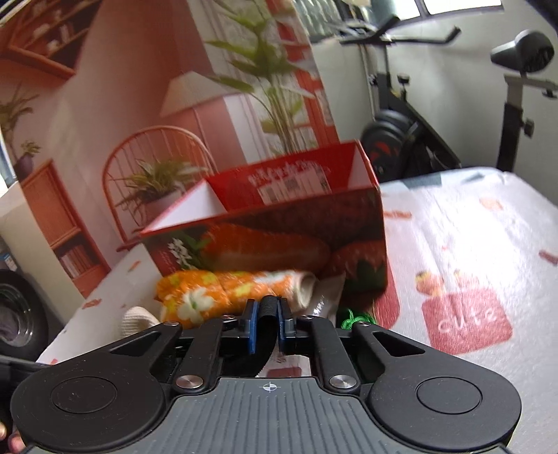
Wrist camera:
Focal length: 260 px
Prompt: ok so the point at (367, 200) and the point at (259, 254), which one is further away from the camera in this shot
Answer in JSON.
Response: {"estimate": "point at (259, 254)"}

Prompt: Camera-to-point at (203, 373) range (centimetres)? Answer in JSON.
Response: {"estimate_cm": 6.0}

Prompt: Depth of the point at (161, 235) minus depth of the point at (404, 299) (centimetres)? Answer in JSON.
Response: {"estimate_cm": 6.1}

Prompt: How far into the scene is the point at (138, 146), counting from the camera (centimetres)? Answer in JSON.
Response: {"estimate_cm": 77.2}

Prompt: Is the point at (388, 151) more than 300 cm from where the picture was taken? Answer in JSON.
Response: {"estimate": false}

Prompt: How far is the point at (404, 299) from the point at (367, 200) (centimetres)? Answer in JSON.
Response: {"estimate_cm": 12.2}

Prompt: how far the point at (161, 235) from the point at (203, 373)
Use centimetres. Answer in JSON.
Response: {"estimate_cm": 28.8}

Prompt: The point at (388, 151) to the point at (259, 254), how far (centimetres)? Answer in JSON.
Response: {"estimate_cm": 102.2}

